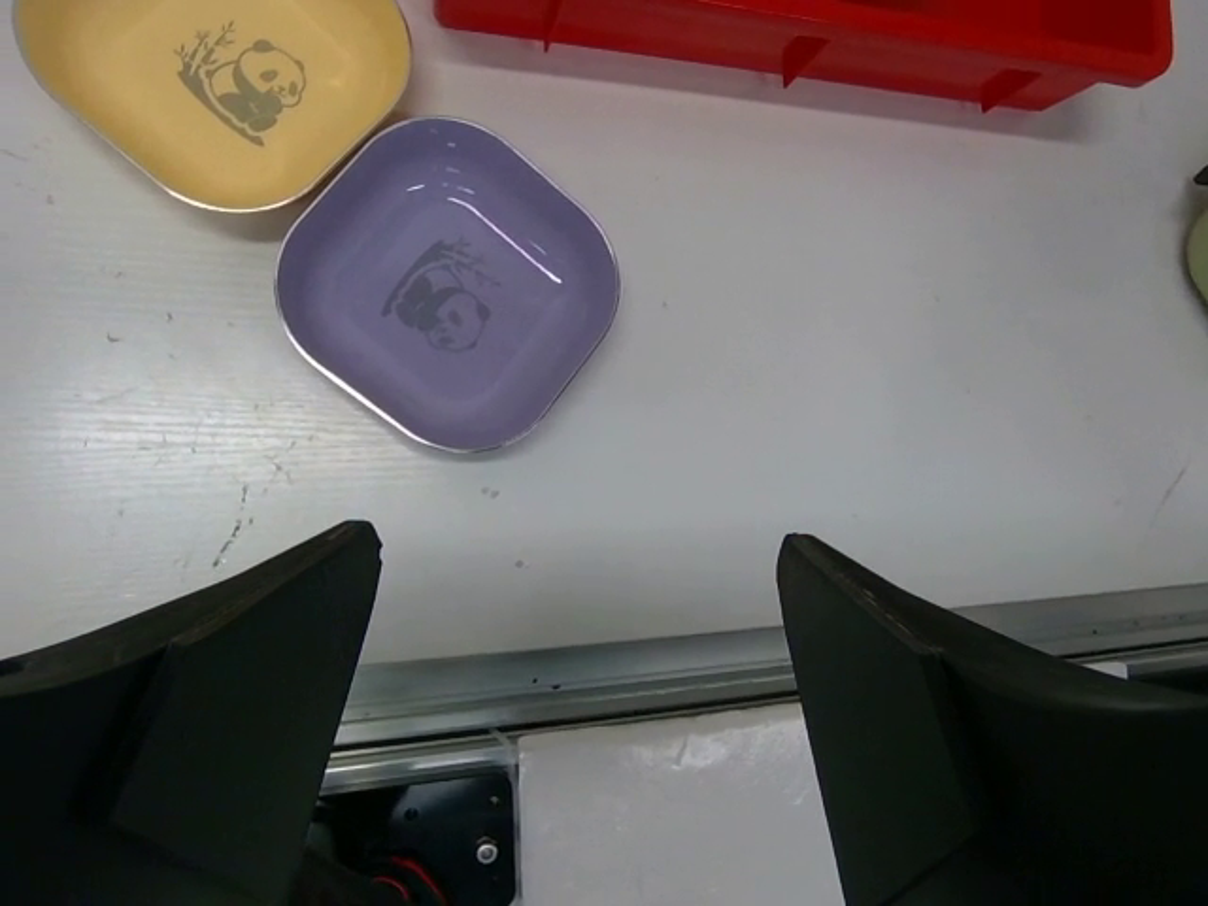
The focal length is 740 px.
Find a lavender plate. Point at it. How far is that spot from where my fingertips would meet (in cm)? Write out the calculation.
Where the fingertips would meet: at (573, 543), depth ≈ 14.9 cm
Lavender plate: at (450, 287), depth ≈ 38.2 cm
Ahead = object depth − fingertip depth = 38.2 − 14.9 = 23.3 cm
Right of the fingertips ≈ -7.3 cm
Down from the fingertips ≈ -10.6 cm
Total distance = √(ahead² + right² + down²) = √(23.3² + (-7.3)² + (-10.6)²) = 26.6 cm
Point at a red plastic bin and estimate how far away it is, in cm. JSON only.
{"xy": [1025, 55], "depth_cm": 39.8}
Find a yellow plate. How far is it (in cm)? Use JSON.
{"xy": [236, 99], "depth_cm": 35.8}
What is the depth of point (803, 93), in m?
0.45
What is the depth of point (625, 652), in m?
0.41
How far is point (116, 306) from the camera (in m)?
0.34
